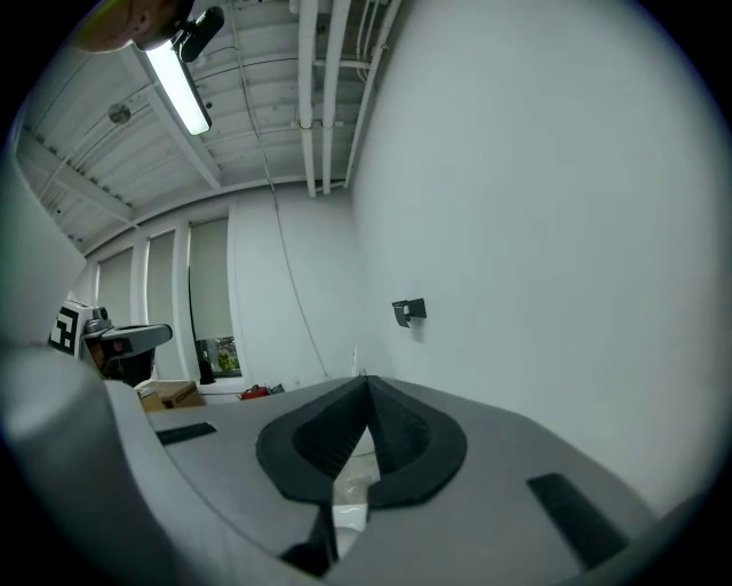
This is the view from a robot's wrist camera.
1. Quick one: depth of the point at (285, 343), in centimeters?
175.0 cm
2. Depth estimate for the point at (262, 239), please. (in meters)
1.838 m
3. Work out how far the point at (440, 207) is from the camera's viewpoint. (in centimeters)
59.2 cm
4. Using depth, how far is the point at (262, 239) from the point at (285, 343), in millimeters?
1246 mm
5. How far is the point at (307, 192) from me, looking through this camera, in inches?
79.3 in
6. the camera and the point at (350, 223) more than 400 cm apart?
nope
